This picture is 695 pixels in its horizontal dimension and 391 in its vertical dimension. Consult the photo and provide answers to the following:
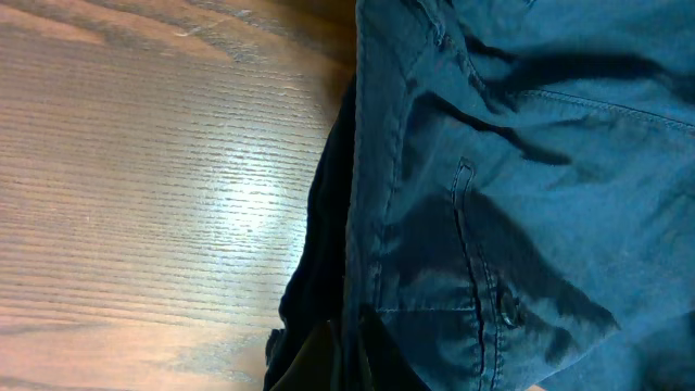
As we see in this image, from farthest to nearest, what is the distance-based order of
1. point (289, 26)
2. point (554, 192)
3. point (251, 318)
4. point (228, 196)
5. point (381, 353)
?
point (251, 318) → point (554, 192) → point (228, 196) → point (289, 26) → point (381, 353)

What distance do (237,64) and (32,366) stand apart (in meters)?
0.260

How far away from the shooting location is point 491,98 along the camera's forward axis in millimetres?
203

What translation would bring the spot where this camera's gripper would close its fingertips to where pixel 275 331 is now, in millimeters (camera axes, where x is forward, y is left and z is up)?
(163, 54, -66)

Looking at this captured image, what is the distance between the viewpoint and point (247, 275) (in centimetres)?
23.6

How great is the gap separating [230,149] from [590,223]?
0.244 metres

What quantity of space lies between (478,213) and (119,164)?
0.715 ft

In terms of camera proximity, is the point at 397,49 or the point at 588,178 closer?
the point at 397,49

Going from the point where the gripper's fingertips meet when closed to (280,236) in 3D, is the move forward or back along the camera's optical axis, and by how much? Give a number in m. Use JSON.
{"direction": "forward", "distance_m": 0.131}

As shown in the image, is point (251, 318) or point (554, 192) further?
point (251, 318)

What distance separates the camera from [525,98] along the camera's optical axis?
204 mm

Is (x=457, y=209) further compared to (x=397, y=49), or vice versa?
(x=457, y=209)

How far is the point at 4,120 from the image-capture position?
0.180m

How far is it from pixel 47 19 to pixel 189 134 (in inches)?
3.08

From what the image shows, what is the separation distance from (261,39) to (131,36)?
2.44 inches

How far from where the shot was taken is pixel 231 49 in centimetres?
17.8

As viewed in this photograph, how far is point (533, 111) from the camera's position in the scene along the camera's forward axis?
0.682 ft

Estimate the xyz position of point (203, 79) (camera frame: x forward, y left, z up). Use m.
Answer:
(0.182, 0.076, 0.060)

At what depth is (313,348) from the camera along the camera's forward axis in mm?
69

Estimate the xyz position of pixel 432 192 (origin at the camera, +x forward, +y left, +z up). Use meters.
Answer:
(0.222, -0.052, 0.002)

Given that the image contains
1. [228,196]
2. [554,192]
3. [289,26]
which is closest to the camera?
[289,26]

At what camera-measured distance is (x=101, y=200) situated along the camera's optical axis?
0.203m

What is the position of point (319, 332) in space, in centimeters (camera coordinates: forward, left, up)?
(7.5, 0.7, -2.9)

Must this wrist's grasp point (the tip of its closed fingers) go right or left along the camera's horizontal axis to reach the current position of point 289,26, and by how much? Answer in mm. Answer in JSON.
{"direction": "left", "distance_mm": 30}

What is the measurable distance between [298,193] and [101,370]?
20.3cm

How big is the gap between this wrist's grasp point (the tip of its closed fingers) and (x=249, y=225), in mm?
141

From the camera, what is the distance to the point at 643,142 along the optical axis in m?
0.223
